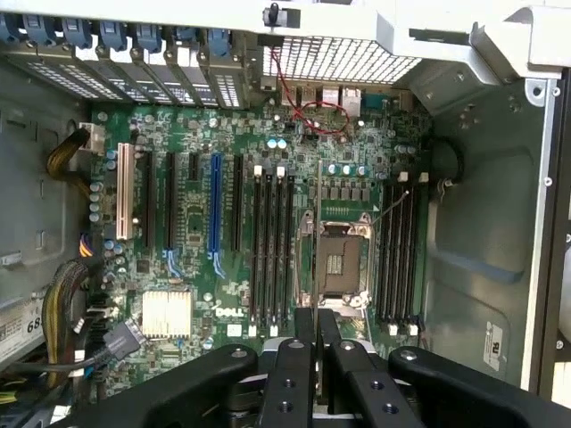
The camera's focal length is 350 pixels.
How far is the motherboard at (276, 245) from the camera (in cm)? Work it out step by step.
Real size ≈ 31.1 cm
Edges: (101, 249), (423, 242)
Size in pixels = √((423 − 101)² + (249 − 242)²) = 322 px
Depth = focal length × real size ÷ size in pixels = 350 × 31.1 ÷ 322 = 33.8 cm
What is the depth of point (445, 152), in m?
0.32
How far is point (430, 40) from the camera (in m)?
0.21
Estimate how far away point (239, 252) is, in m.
0.34
